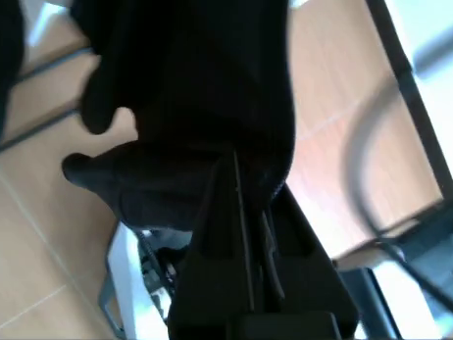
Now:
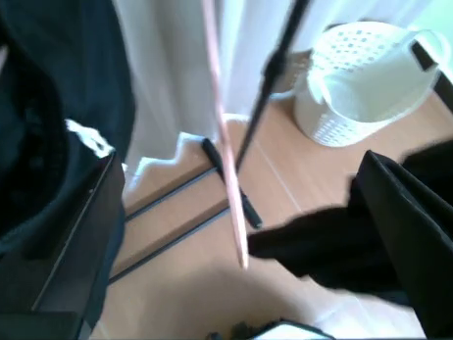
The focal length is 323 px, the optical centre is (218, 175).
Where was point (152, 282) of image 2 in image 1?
[64, 145]
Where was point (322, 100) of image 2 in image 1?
out of view
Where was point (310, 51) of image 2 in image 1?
out of view
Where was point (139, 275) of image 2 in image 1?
[49, 138]
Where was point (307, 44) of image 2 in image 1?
out of view
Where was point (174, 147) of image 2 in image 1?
out of view
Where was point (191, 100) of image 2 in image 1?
out of view
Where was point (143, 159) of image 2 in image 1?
[46, 4]
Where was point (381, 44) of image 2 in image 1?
out of view
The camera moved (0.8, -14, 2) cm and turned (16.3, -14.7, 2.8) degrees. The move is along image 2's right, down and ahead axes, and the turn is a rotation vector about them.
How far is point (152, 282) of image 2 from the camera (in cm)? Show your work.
Same point in image 1: (64, 145)
Lens distortion: small
Corrected for the turn = (64, 145) rotated by (-16.3, 14.7, -2.8) degrees = (156, 242)
Disparity in y = 242 - 282 = -40 px
Pixels from centre = 242 - 175 = 67 px
Depth = (focal length · move down - pixels from centre · move ahead) / disparity = (323 · (-14) - 67 · 2) / (-40) = (-4522 - 134) / (-40) = -4656 / (-40) = 116.4 cm
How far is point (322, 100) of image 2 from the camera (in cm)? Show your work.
Same point in image 1: out of view, so can't triangulate
Depth ≈ 101.4 cm
